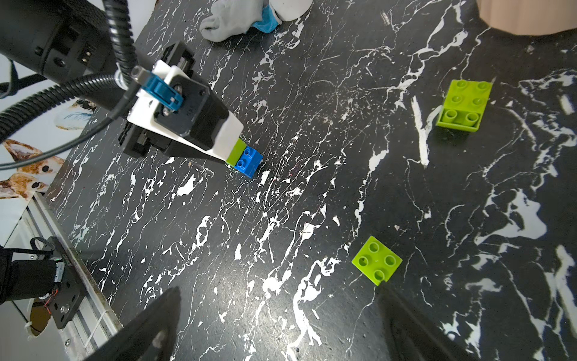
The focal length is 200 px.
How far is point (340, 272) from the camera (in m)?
0.21
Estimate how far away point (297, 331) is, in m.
0.22
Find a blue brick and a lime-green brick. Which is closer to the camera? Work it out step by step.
Blue brick: pixel (247, 164), depth ≈ 25.7 cm
Lime-green brick: pixel (375, 260), depth ≈ 18.8 cm
Compare the depths: 18.8 < 25.7
Closer: lime-green brick
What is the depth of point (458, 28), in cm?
23.9
